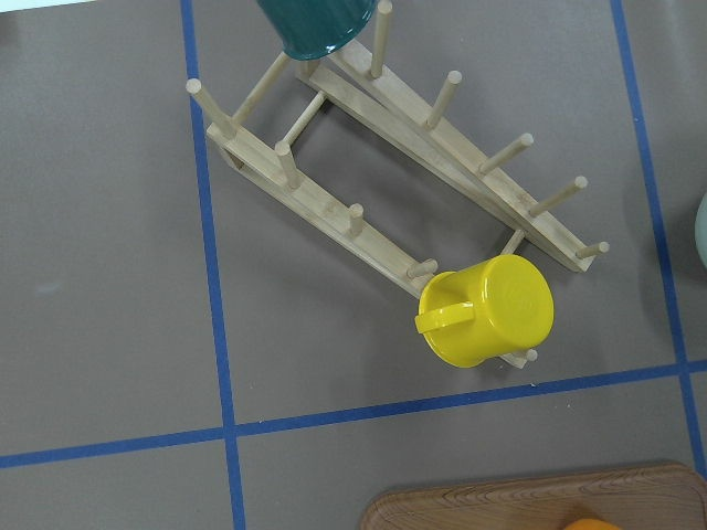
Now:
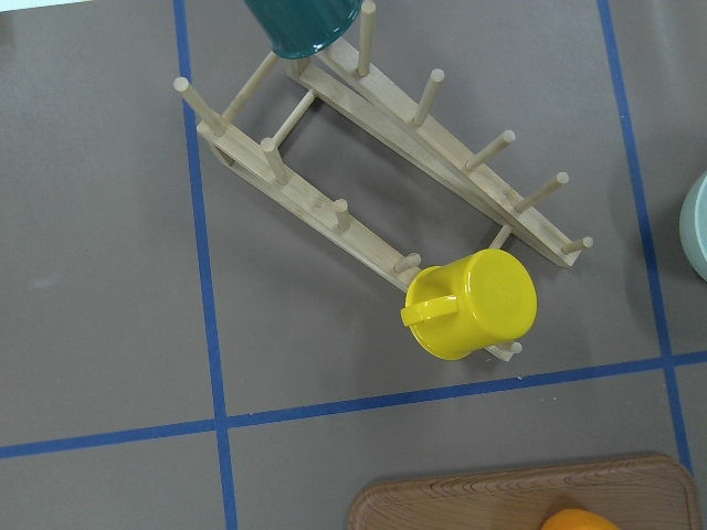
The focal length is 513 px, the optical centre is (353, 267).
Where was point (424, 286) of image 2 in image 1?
moved
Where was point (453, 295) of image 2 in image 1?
moved
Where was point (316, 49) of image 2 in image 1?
moved
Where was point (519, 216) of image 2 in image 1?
moved
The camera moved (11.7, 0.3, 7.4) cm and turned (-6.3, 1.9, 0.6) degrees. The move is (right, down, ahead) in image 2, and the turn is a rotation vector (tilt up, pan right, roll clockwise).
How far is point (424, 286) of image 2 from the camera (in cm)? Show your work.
In image 1: it moved, so can't triangulate
Estimated depth ≈ 28.2 cm
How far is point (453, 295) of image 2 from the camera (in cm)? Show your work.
In image 1: it moved, so can't triangulate
Estimated depth ≈ 26.3 cm
